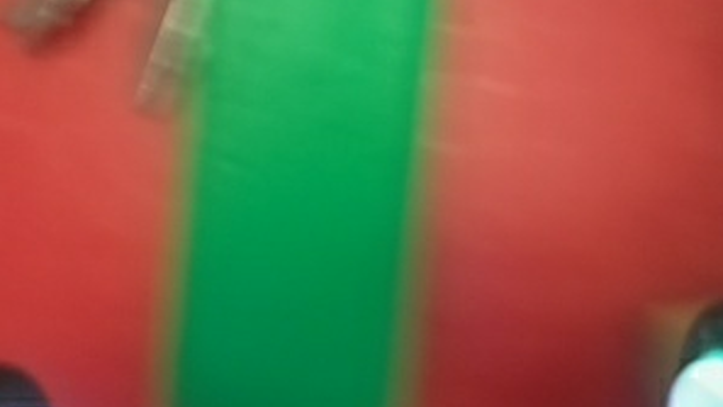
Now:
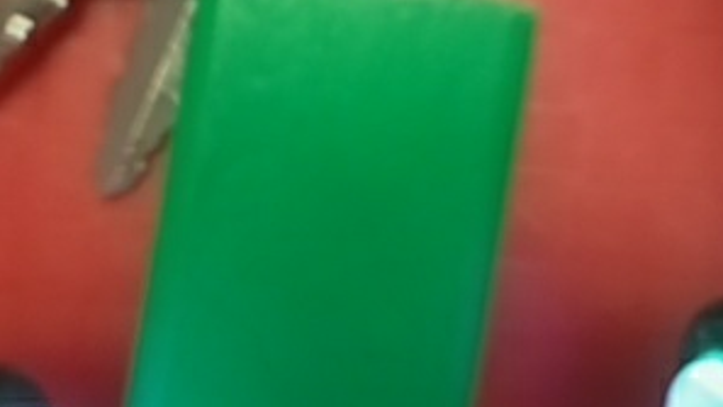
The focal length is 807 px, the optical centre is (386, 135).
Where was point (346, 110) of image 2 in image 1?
[304, 19]
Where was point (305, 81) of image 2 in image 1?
[273, 0]
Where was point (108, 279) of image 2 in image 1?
[137, 172]
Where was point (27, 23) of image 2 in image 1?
out of view
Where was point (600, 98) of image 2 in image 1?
[504, 19]
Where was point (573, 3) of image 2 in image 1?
out of view
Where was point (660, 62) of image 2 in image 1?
out of view
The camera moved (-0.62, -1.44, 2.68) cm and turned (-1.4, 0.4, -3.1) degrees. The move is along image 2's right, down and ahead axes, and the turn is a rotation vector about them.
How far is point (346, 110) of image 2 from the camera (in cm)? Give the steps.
Match in image 1: (304, 19)
Lens distortion: small
With the camera's turn undone = (304, 19) rotated by (1.4, -0.4, 3.1) degrees = (305, -6)
Disparity in y = -6 − 110 = -116 px
Pixels from centre = -6 − 135 = -141 px
Depth = (focal length × move down − pixels from centre × move ahead) / disparity = (807 × (-1.44) − (-141) × 2.68) / (-116) = (-1162.08 − (-377.88)) / (-116) = -784.2 / (-116) = 6.8 cm
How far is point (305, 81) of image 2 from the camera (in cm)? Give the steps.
Match in image 1: (273, 0)
Lens distortion: small
With the camera's turn undone = (273, 0) rotated by (1.4, -0.4, 3.1) degrees = (275, -27)
Disparity in y = -27 − 81 = -108 px
Pixels from centre = -27 − 135 = -162 px
Depth = (focal length × move down − pixels from centre × move ahead) / disparity = (807 × (-1.44) − (-162) × 2.68) / (-108) = (-1162.08 − (-434.16)) / (-108) = -727.92 / (-108) = 6.7 cm
